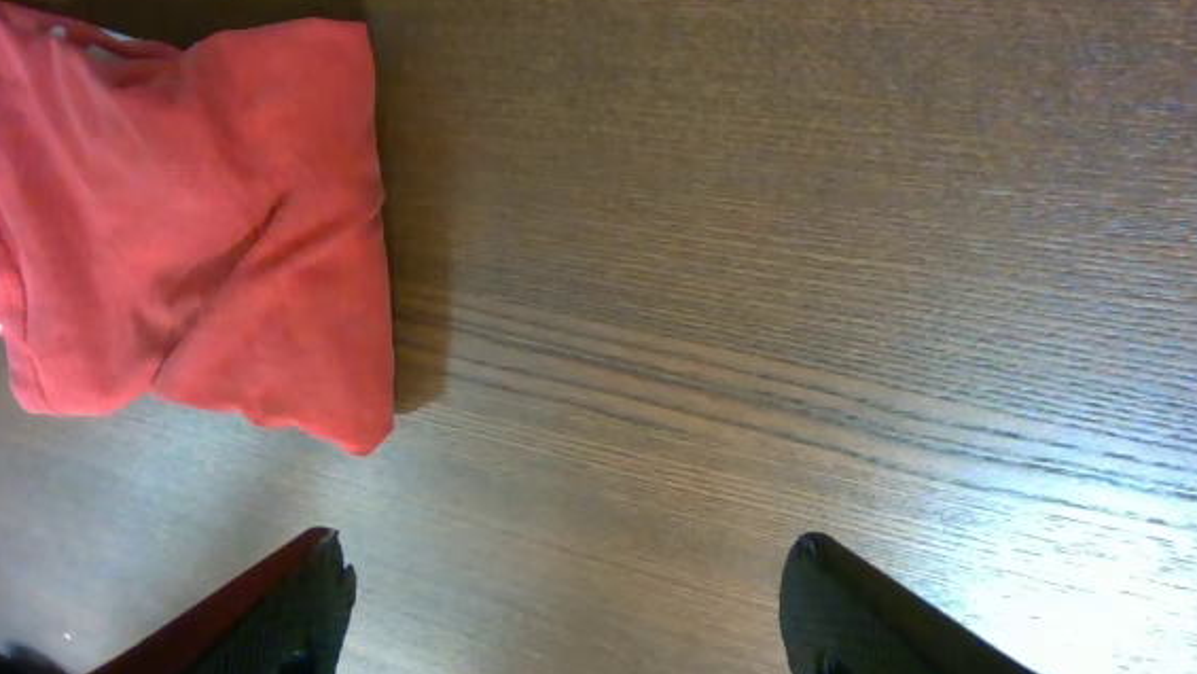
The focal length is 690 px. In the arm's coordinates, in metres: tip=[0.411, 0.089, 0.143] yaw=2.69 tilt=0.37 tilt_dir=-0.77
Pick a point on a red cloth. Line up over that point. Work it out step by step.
Red cloth: at (176, 249)
Spot straight below the gripper: (721, 288)
Error right in the image: about -0.185 m
Error up in the image: about 0.008 m
Image right, in the arm's axes = (cos(yaw), sin(yaw)) = (cos(2.69), sin(2.69)) = (-0.900, 0.436)
Image up, in the arm's axes = (-sin(yaw), cos(yaw)) = (-0.436, -0.900)
Move = error right * image right + error up * image up = -0.185 * (-0.900, 0.436) + 0.008 * (-0.436, -0.900) = (0.163, -0.088) m
Goal = tip + move = (0.411, 0.089) + (0.163, -0.088) = (0.574, 0.001) m
Distance to move = sqrt(0.163^2 + (-0.088)^2) = 0.185 m
Lined up before the move (within 0.02 m)? 0.185 >= 0.02, so no
